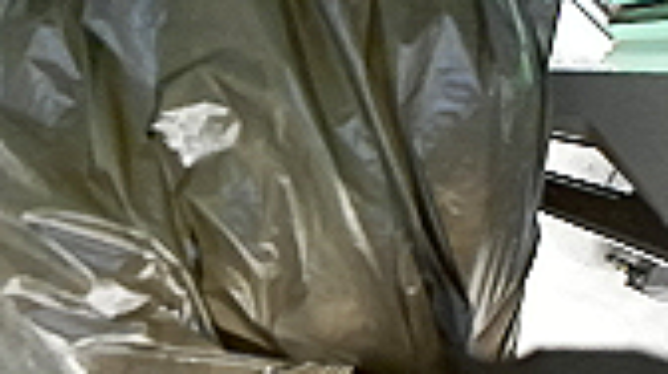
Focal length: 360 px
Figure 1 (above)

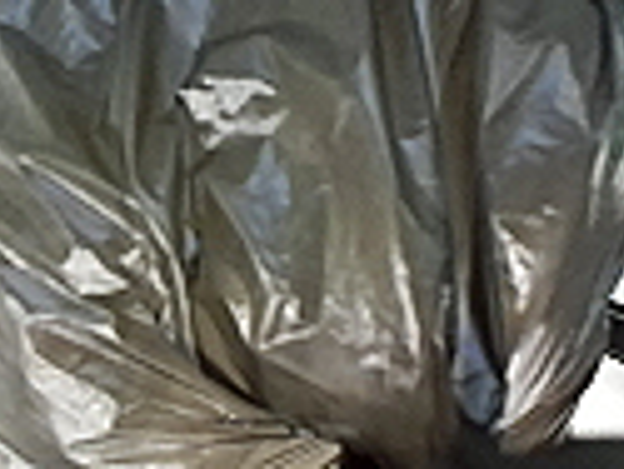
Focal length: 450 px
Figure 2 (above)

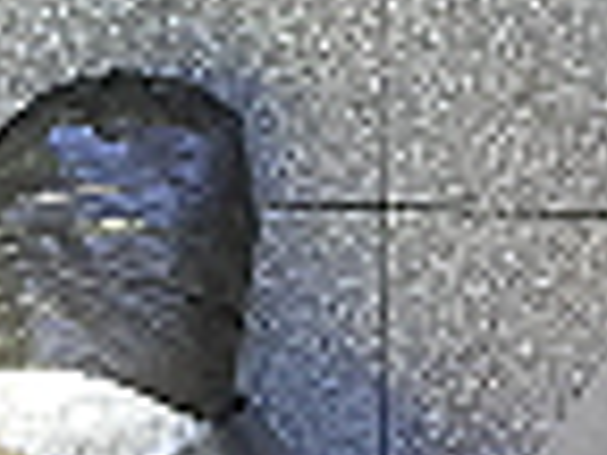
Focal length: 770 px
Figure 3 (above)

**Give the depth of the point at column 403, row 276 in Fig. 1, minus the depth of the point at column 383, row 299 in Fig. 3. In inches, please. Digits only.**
-36.3

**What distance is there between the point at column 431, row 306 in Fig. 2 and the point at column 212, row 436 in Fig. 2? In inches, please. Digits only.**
3.0

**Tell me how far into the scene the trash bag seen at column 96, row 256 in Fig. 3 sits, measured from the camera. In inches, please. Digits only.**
25.8

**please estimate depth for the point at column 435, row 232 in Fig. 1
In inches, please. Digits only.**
5.3

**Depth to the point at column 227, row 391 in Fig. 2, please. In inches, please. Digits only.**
5.4

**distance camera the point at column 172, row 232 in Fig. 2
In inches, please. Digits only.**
5.4

